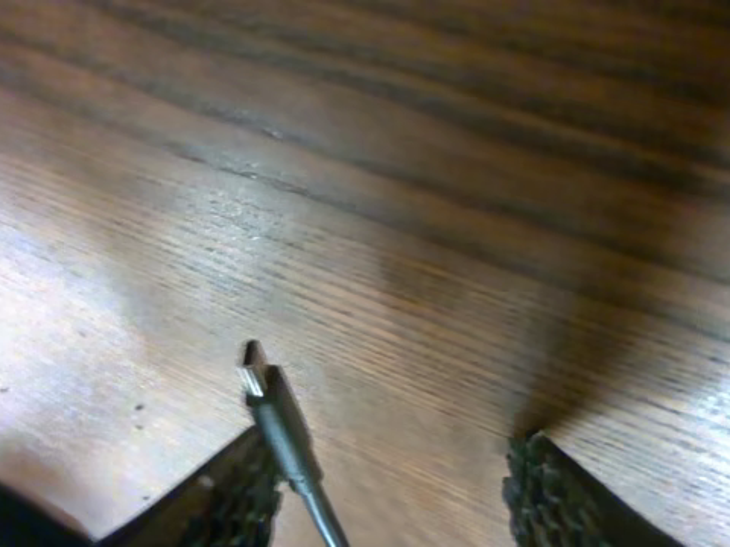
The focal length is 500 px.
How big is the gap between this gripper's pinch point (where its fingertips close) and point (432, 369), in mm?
17

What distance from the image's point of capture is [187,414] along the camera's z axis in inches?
6.15

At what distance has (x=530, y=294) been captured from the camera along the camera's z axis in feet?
0.25

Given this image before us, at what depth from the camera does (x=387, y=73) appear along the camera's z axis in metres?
0.07

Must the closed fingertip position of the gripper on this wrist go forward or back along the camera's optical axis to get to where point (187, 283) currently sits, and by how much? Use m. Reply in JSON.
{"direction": "forward", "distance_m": 0.023}

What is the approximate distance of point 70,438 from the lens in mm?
227

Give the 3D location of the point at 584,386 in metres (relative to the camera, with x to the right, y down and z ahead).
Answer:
(0.037, 0.019, 0.080)

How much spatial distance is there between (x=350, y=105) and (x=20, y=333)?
0.17 m

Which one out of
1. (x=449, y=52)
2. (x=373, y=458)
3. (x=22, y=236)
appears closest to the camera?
(x=449, y=52)

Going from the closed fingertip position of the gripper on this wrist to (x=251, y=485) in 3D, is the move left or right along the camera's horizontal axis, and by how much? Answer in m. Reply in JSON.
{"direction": "left", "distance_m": 0.025}

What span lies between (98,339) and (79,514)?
0.21 meters

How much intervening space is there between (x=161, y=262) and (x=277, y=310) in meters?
0.03

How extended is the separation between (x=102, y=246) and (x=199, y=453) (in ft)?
0.27

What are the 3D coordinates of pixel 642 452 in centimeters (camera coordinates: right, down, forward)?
(4.8, 3.1, 8.2)

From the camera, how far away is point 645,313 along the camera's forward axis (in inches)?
2.68

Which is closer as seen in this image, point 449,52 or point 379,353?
point 449,52

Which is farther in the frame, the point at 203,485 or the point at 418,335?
the point at 418,335

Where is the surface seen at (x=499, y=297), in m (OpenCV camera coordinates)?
(0.022, 0.004, 0.078)

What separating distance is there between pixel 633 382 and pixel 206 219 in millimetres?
84

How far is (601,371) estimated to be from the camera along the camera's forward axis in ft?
0.25

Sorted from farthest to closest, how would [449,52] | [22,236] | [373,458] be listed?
[22,236] > [373,458] > [449,52]

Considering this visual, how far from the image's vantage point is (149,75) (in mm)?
88

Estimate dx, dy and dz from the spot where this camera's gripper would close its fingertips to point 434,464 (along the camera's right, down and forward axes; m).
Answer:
(0.009, 0.009, 0.017)

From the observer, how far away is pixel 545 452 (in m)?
0.08

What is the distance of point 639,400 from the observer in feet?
0.25

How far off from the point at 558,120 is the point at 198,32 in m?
0.06

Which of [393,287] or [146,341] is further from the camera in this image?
[146,341]
